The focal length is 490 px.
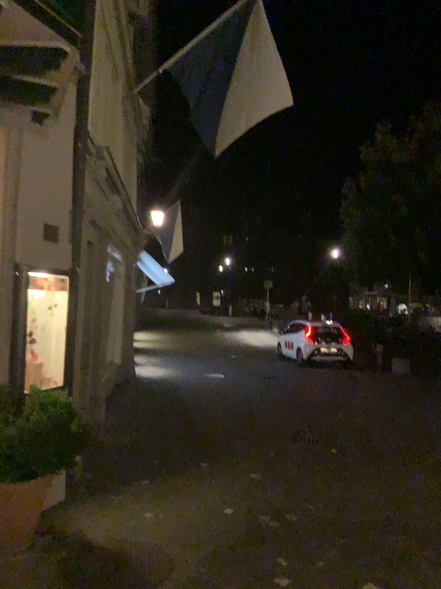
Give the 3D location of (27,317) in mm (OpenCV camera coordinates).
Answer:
(-1491, 228, 3828)

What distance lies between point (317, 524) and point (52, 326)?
8.80 ft

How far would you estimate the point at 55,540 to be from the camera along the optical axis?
11.2 feet

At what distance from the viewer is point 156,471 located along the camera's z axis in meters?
4.95

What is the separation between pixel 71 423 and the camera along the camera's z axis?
3.24m

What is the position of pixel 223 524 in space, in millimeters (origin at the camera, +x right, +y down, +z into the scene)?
(25, 1841, 3844)

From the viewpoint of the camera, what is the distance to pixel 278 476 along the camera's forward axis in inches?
195

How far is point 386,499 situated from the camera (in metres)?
4.46

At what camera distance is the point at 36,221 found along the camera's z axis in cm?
383

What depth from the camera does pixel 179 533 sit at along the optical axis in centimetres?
365

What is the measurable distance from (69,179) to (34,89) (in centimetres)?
94

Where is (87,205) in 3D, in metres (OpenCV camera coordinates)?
(-1.25, -0.79, 4.66)

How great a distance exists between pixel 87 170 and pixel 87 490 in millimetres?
2889

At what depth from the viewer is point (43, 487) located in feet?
10.7

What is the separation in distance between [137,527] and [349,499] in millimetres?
1924

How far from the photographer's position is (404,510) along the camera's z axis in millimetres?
4219
